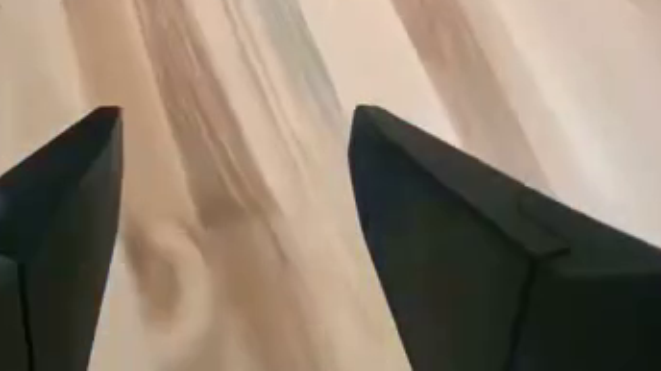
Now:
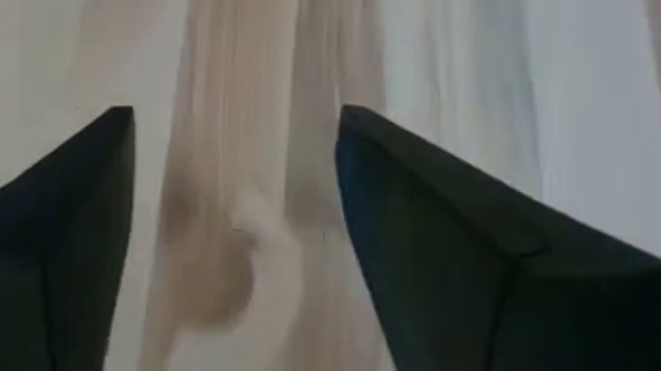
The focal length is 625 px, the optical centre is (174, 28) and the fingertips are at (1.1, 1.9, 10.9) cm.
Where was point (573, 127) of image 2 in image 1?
[358, 79]
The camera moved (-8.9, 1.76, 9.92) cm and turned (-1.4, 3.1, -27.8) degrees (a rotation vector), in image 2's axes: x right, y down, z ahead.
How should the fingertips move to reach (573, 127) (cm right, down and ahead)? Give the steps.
Match in image 1: (358, 79)
Lens distortion: small
Corrected for the turn = (358, 79) rotated by (1.4, -3.1, 27.8) degrees = (282, 134)
Parallax in x = 282 - 573 = -291 px
Pixels from centre = 282 - 174 = 108 px
Depth = (focal length × move right - pixels from centre × move ahead) / parallax = (625 × (-8.9) - 108 × 9.92) / (-291) = (-5562.5 - 1071.36) / (-291) = -6633.86 / (-291) = 22.8 cm
Right of the camera ≈ 14.7 cm
Down from the camera ≈ 3.7 cm
From the fingertips = (right, down, depth) - fingertips = (14.7, 3.7, 22.8) - (1.1, 1.9, 10.9) = (13.6, 1.8, 11.9) cm
Between the fingers? no
